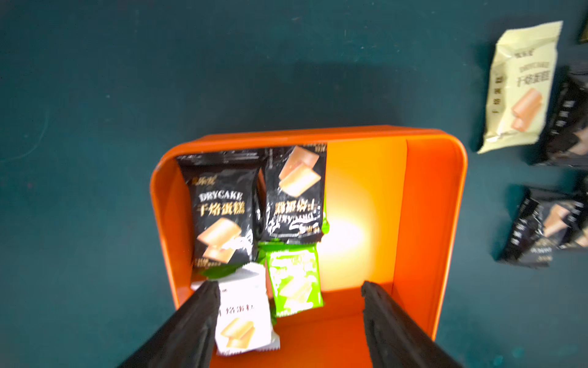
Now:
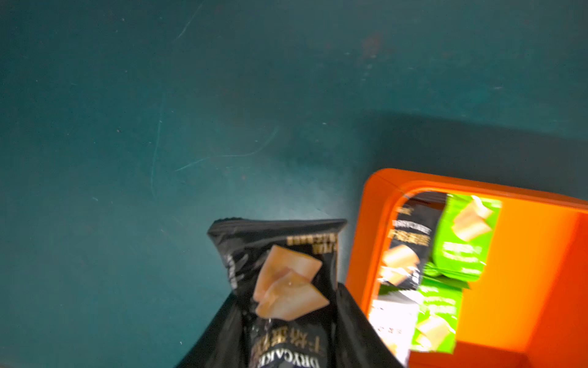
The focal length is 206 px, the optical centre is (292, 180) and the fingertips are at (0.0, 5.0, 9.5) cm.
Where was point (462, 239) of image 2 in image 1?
[291, 195]
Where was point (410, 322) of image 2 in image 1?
[259, 294]
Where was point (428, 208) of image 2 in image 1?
[239, 171]
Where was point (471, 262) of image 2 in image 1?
[308, 217]
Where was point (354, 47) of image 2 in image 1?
out of view
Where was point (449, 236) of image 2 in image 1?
[278, 195]
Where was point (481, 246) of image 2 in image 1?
[315, 198]
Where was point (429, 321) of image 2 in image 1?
[292, 283]
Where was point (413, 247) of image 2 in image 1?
[231, 217]
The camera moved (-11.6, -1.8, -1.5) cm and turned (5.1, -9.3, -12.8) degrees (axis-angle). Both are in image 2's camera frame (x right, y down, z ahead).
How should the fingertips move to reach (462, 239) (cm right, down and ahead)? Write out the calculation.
Match in image 1: (291, 195)
Lens distortion: small
Without the rotation = (291, 195) rotated by (-5.1, 9.3, 12.8) degrees = (319, 217)
Parallax in x = 319 - 462 = -143 px
Pixels from centre = 319 - 292 = 27 px
Depth = (focal length × move right - pixels from centre × move ahead) / parallax = (206 × (-11.6) - 27 × (-1.5)) / (-143) = (-2389.6 - (-40.5)) / (-143) = -2349.1 / (-143) = 16.4 cm
Right of the camera ≈ 13.6 cm
Down from the camera ≈ 4.4 cm
Offset = (right, down, depth) - fingertips = (13.6, 4.4, 16.4) - (0.0, 5.0, 9.5) = (13.6, -0.6, 6.9) cm
If I closed now, would that point be between the fingertips? no
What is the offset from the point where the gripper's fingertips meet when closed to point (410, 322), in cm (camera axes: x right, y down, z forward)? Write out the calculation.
Match in image 1: (259, 294)
Lens distortion: small
Without the rotation = (259, 294) rotated by (-5.1, 9.3, 12.8) degrees = (264, 309)
Parallax in x = 264 - 410 = -146 px
Pixels from centre = 264 - 292 = -28 px
Depth = (focal length × move right - pixels from centre × move ahead) / parallax = (206 × (-11.6) - (-28) × (-1.5)) / (-146) = (-2389.6 - 42) / (-146) = -2431.6 / (-146) = 16.7 cm
Right of the camera ≈ 9.7 cm
Down from the camera ≈ 10.9 cm
Offset = (right, down, depth) - fingertips = (9.7, 10.9, 16.7) - (0.0, 5.0, 9.5) = (9.7, 5.9, 7.2) cm
If I closed now, would that point be between the fingertips? no
